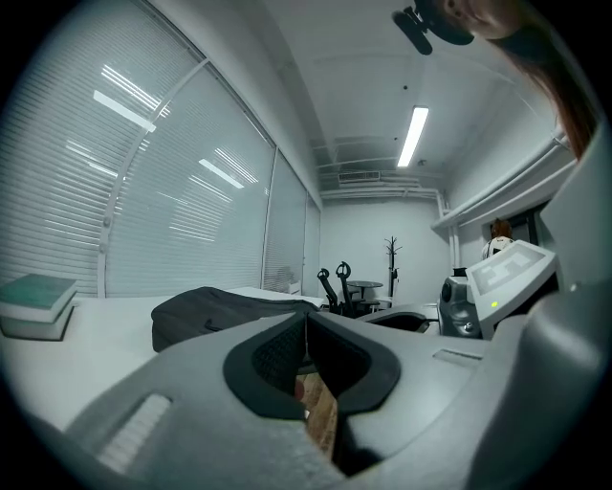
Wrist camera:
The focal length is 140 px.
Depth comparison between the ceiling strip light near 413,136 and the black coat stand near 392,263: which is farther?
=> The black coat stand.
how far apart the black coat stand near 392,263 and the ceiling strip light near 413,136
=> ~2.4 metres.
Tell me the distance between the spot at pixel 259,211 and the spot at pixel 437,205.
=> ~4.1 metres.
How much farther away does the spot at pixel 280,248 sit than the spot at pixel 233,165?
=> ~0.7 metres.
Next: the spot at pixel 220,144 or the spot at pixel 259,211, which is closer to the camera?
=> The spot at pixel 220,144.
